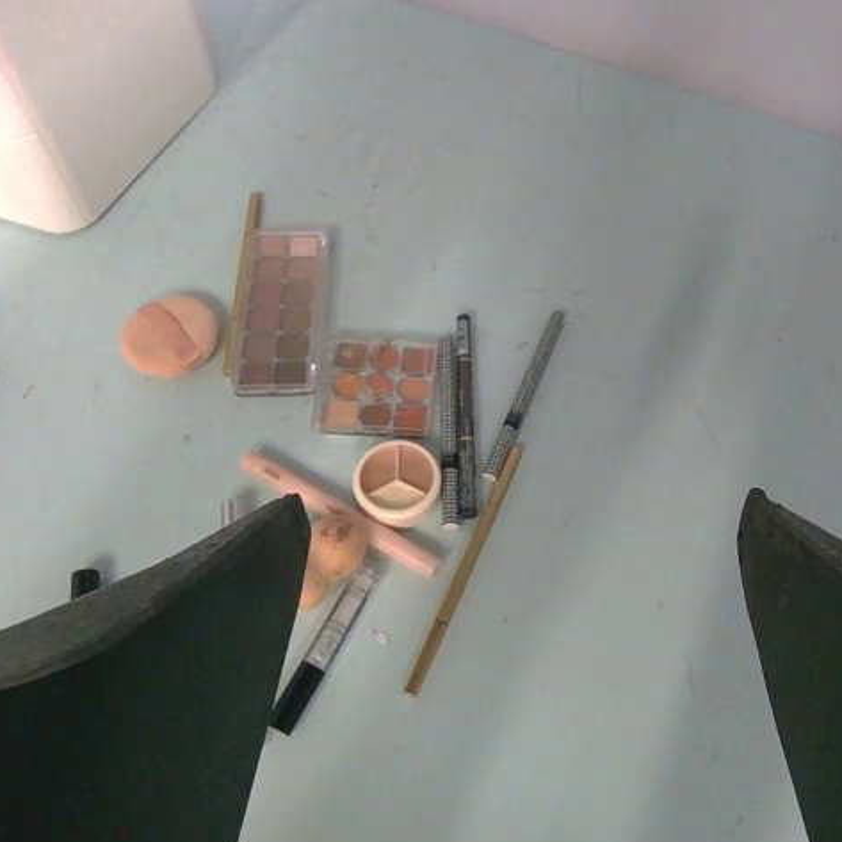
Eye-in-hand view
For an observer opposite the camera and looking at it, does the round puff near (168, 339) appear to the left of the round compact near (397, 481)?
no

After rotating the photo 90 degrees counterclockwise, is the pencil near (513, 458) lower or higher than the round puff near (168, 339)?
higher

Splitting the photo into two halves along a vertical line through the gripper, is the round compact near (397, 481) found in the left or right part?
left

